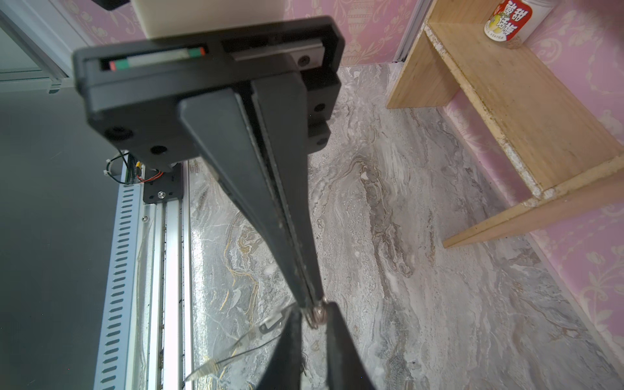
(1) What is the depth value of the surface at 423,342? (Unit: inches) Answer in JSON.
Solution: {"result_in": 15.0}
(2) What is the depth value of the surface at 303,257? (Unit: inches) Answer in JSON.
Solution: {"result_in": 3.2}
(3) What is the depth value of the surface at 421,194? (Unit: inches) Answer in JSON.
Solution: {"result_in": 20.5}
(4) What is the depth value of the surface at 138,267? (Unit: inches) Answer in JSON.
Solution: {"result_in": 15.2}
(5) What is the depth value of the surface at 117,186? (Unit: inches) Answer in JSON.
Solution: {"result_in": 17.7}
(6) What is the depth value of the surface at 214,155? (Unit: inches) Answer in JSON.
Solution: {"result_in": 2.9}
